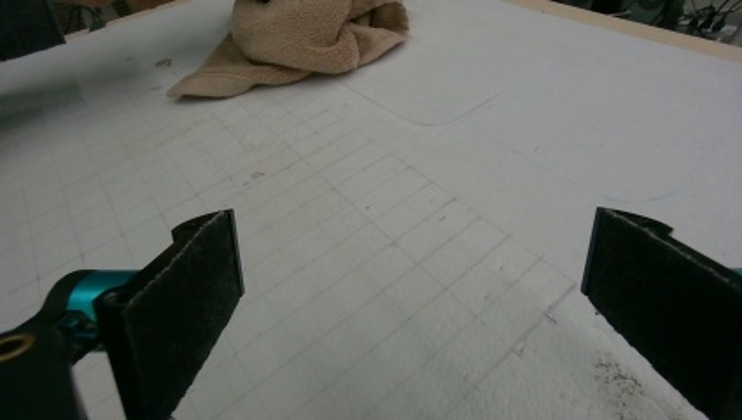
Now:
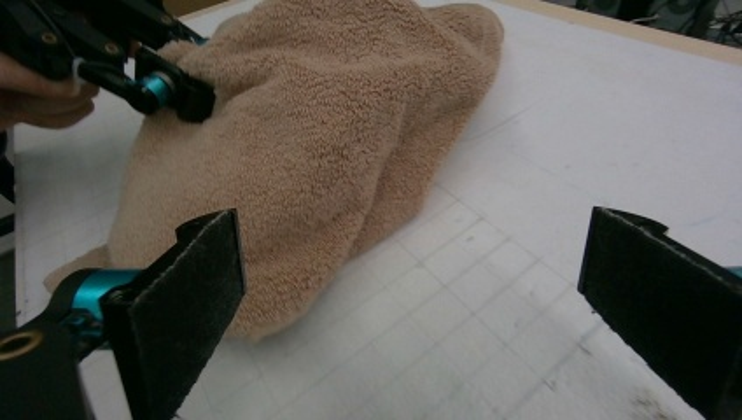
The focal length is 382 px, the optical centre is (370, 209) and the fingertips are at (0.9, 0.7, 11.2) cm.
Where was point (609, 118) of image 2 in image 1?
[578, 101]
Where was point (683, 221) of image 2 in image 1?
[645, 196]
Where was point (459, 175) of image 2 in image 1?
[432, 158]
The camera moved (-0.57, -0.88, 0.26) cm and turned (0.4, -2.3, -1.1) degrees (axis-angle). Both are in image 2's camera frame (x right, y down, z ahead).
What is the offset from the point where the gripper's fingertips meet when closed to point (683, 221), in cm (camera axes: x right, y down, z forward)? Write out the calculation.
Same point in image 1: (645, 196)
Lens distortion: small
Corrected for the turn = (645, 196) rotated by (-0.4, 2.3, 1.1) degrees = (669, 204)
Parallax in y = 204 - 221 = -17 px
Pixels from centre = 204 - 209 = -5 px
Depth = (focal length * move down - pixels from centre * move ahead) / parallax = (382 * (-0.88) - (-5) * 0.26) / (-17) = (-336.16 - (-1.3)) / (-17) = -334.86 / (-17) = 19.7 cm
Right of the camera ≈ 16.3 cm
Down from the camera ≈ 0.6 cm
Offset = (right, down, depth) - fingertips = (16.3, 0.6, 19.7) - (0.9, 0.7, 11.2) = (15.4, -0.1, 8.5) cm
Between the fingers? no
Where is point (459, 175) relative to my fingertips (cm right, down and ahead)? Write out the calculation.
Same point in image 1: (432, 158)
Lens distortion: small
Corrected for the turn = (432, 158) rotated by (-0.4, 2.3, 1.1) degrees = (449, 162)
Parallax in y = 162 - 175 = -13 px
Pixels from centre = 162 - 209 = -47 px
Depth = (focal length * move down - pixels from centre * move ahead) / parallax = (382 * (-0.88) - (-47) * 0.26) / (-13) = (-336.16 - (-12.22)) / (-13) = -323.94 / (-13) = 24.9 cm
Right of the camera = (x - centre x) * depth / focal length = (459 - 370) * 24.9 / 382 = 5.8 cm
Down from the camera = (y - centre y) * depth / focal length = (175 - 209) * 24.9 / 382 = -2.2 cm
Offset = (right, down, depth) - fingertips = (5.8, -2.2, 24.9) - (0.9, 0.7, 11.2) = (4.9, -2.9, 13.7) cm
Between the fingers? no
